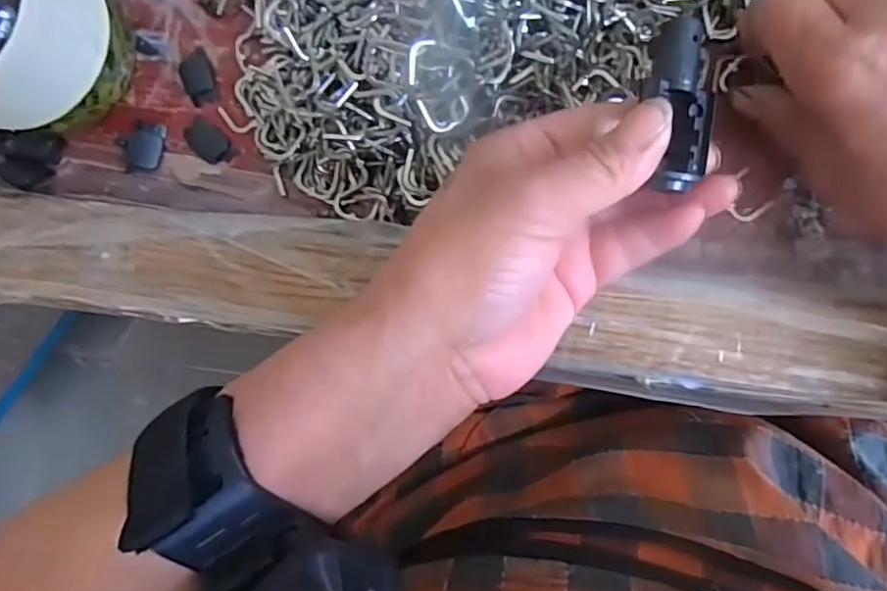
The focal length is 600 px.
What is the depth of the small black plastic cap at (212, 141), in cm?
26.0
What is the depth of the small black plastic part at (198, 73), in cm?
26.2
